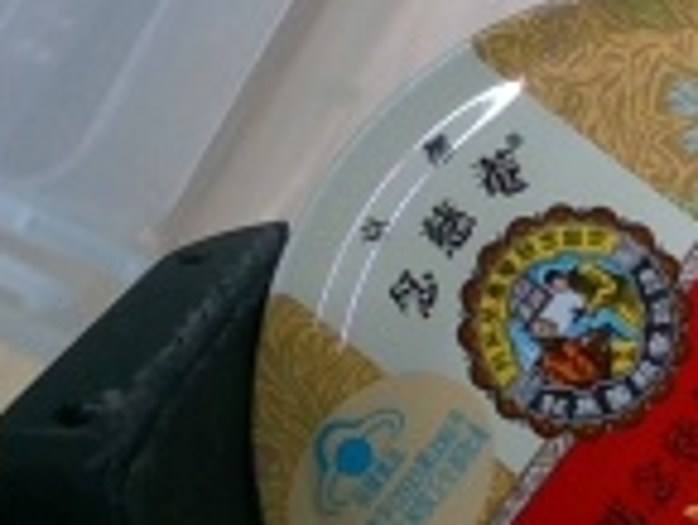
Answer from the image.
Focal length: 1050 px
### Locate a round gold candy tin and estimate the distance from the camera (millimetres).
column 690, row 387, 77mm

